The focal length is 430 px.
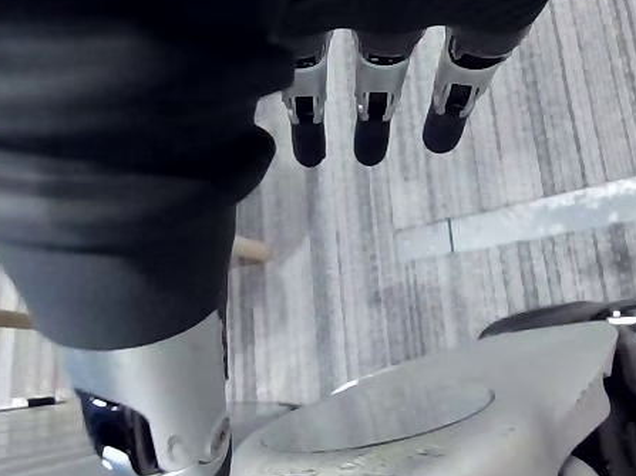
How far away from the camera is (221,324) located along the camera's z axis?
6.5 cm

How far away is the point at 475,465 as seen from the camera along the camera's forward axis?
0.089 metres

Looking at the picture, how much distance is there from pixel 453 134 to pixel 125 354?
13.4cm

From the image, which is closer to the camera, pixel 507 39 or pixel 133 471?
pixel 133 471

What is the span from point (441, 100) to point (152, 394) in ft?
0.422

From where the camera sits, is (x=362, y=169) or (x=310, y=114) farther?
(x=362, y=169)

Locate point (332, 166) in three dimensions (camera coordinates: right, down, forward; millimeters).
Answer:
(17, -82, 507)

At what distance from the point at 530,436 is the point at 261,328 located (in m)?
0.446

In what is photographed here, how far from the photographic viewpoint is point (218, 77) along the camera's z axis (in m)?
0.048

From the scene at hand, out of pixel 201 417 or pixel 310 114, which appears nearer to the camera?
pixel 201 417

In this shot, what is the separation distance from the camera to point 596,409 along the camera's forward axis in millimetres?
117

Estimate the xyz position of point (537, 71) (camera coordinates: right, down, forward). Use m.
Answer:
(0.206, -0.156, 0.409)

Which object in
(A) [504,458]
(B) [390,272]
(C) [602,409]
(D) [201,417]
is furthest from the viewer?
(B) [390,272]

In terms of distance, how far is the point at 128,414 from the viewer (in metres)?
0.061

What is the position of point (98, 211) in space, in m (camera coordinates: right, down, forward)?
(-0.024, -0.003, 0.048)

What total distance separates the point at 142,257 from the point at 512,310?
1.231 feet

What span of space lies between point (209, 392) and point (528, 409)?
8.5 centimetres

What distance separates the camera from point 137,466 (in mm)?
65

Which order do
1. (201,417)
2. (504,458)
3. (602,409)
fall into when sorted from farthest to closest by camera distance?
(602,409) > (504,458) > (201,417)

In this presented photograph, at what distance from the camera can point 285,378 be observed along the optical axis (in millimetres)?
491

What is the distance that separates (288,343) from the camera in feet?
1.630

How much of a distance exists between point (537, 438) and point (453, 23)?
0.092 m

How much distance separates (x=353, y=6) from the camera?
64 mm
